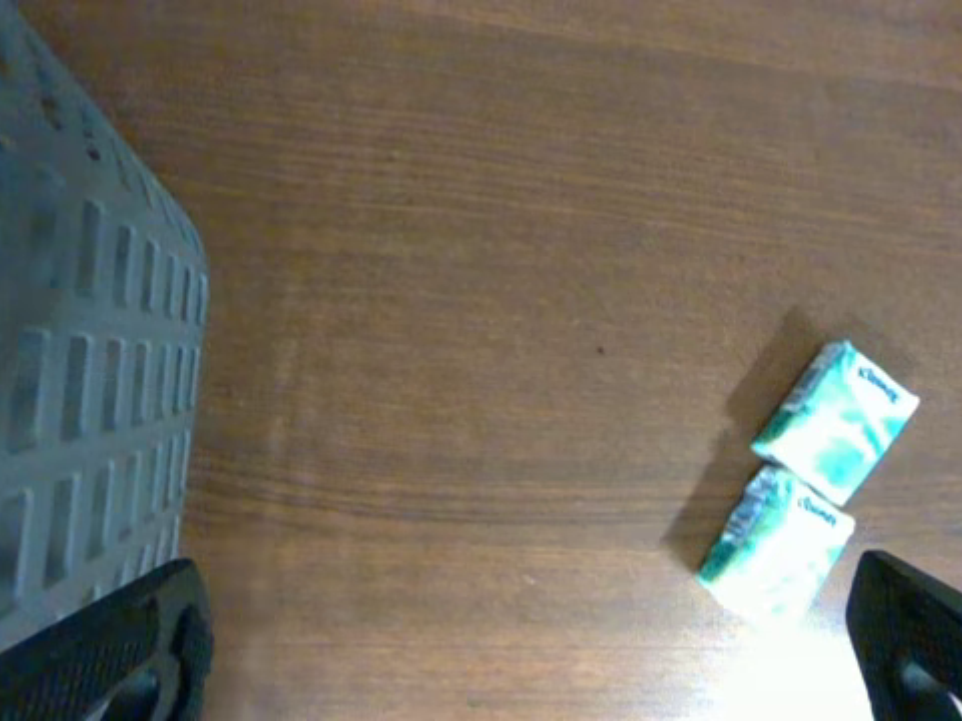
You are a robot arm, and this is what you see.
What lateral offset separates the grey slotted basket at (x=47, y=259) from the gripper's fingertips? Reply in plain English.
Seen from the wrist camera, the grey slotted basket at (x=47, y=259) is offset from the fingertips by 0.110 metres left.

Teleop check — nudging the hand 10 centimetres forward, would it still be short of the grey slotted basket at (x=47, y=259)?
no

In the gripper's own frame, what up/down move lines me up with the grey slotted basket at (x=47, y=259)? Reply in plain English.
The gripper's vertical error to the grey slotted basket at (x=47, y=259), expressed in its own frame, is 0.029 metres up.

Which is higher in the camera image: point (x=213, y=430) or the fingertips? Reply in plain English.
In the camera image, point (x=213, y=430) appears higher than the fingertips.

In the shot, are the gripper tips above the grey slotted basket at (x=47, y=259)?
No.

